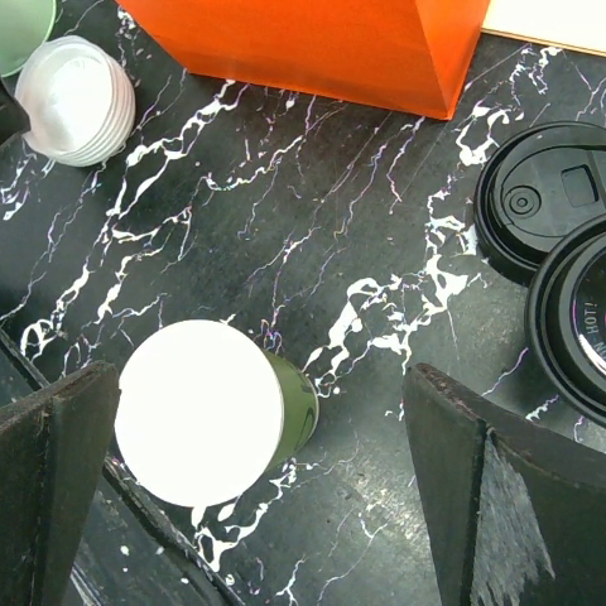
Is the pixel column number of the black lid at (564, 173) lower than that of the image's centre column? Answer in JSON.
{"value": "no"}
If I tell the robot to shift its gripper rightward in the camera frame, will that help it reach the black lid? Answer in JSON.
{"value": "yes"}
